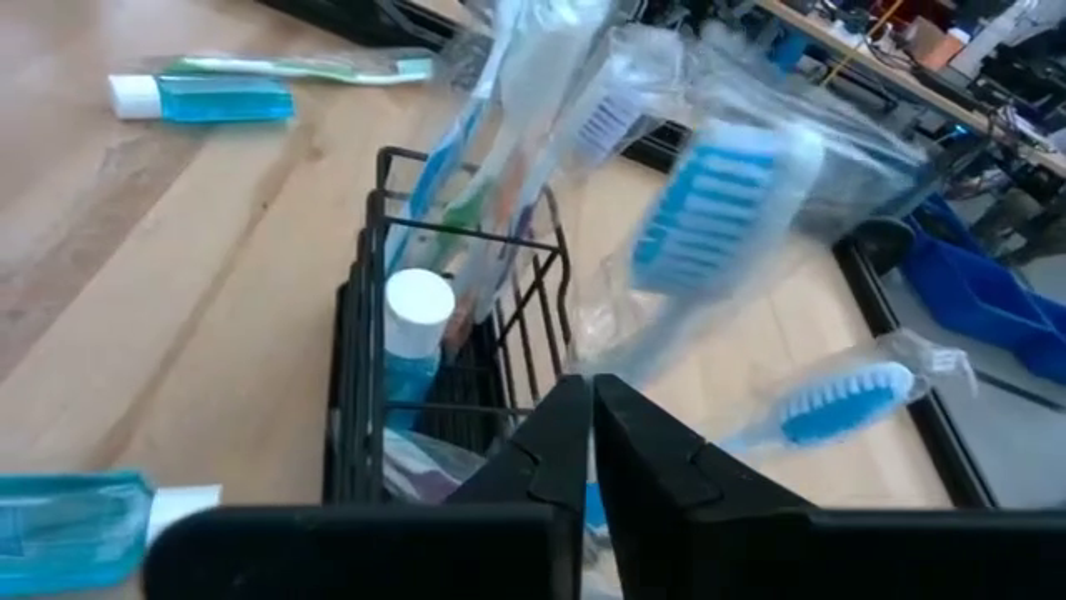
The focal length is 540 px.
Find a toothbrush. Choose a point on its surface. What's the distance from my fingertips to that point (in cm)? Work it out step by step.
Where the fingertips would meet: at (587, 393), depth ~ 10.9 cm
Toothbrush: at (835, 405), depth ~ 12.2 cm
Ahead = object depth - fingertip depth = 12.2 - 10.9 = 1.3 cm
Right of the fingertips ~ 5.8 cm
Down from the fingertips ~ 0.5 cm
Straight-line distance = sqrt(ahead**2 + right**2 + down**2) = sqrt(1.3**2 + 5.8**2 + 0.5**2) = 6.0 cm
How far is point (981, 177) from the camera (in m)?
2.50
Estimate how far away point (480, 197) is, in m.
0.19
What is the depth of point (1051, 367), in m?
2.50
